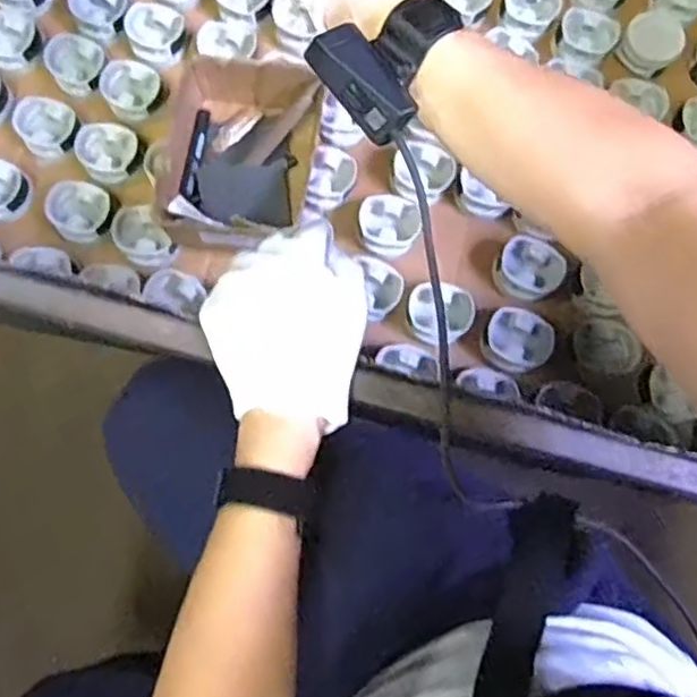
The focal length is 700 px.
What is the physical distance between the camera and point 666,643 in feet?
1.66

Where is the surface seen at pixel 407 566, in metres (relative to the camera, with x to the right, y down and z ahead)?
(0.040, 0.148, 0.513)

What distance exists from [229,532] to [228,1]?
2.439ft

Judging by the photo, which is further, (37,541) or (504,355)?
(37,541)

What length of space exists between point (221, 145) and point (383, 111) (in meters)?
0.48

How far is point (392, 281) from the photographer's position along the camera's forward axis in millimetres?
834

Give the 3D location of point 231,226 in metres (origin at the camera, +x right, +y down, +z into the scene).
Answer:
(-0.130, -0.137, 0.761)

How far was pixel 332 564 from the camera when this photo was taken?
1.674 ft

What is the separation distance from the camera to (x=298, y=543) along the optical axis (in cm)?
40.1

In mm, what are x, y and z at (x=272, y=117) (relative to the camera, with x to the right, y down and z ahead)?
(-94, -284, 824)

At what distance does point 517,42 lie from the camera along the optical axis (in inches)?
34.76

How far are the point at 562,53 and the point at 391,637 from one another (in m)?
0.74

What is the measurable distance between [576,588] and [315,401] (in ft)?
0.74

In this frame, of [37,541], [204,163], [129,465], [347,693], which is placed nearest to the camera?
[347,693]

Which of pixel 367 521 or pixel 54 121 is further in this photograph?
pixel 54 121

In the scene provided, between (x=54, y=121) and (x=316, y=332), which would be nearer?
(x=316, y=332)

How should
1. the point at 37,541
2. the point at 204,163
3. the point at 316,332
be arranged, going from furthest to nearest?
the point at 37,541 > the point at 204,163 > the point at 316,332

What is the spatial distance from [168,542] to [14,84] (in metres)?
0.65

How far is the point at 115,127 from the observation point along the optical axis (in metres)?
0.84

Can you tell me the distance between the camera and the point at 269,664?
1.227 feet

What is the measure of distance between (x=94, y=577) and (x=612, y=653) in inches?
42.67

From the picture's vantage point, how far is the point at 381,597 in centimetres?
50.9

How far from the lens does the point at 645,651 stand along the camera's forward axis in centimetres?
48.0
